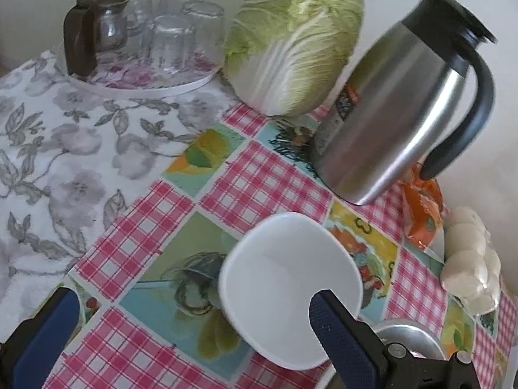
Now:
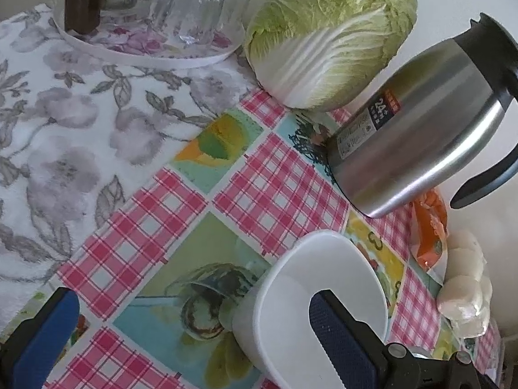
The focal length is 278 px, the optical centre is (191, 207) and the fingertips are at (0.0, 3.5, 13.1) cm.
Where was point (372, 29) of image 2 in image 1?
[321, 32]
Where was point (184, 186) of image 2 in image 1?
[174, 192]
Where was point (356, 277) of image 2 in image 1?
[326, 254]
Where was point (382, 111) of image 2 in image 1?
[346, 104]
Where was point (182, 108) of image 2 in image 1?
[171, 130]
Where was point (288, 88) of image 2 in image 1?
[260, 99]
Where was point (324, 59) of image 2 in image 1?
[285, 67]
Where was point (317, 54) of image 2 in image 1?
[278, 64]
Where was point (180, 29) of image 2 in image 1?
[164, 61]
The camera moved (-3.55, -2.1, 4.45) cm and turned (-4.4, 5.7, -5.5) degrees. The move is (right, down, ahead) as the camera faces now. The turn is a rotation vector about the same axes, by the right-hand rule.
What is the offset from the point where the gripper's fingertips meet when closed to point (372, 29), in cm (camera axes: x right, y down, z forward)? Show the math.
Same point in image 1: (321, 32)
Lens distortion: too large to triangulate
Depth by eye ≈ 16.6 cm
Right of the camera ≈ 15.8 cm
Down from the camera ≈ -15.5 cm
From the fingertips = (right, down, depth) - fingertips = (15.8, -15.5, 16.6) - (0.0, 3.5, 13.1) = (15.8, -19.0, 3.5) cm
Would closing now pinch that exact spot? no
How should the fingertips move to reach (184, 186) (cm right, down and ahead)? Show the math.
Same point in image 1: (174, 192)
Lens distortion: small
Corrected for the turn = (174, 192) rotated by (4.4, -5.7, 5.5) degrees = (148, 167)
Shift in x = 148 - 184 = -36 px
Pixels from centre = 148 - 191 = -43 px
Depth = (focal length * move right - pixels from centre * move ahead) / shift = (278 * (-3.55) - (-43) * 4.45) / (-36) = (-986.9 - (-191.35)) / (-36) = -795.55 / (-36) = 22.1 cm
Right of the camera = (x - centre x) * depth / focal length = (184 - 191) * 22.1 / 278 = -0.6 cm
Down from the camera = (y - centre y) * depth / focal length = (186 - 207) * 22.1 / 278 = -1.7 cm
From the fingertips = (right, down, depth) - fingertips = (-0.6, -1.7, 22.1) - (0.0, 3.5, 13.1) = (-0.6, -5.2, 9.0) cm
Would closing now pinch that exact spot? no
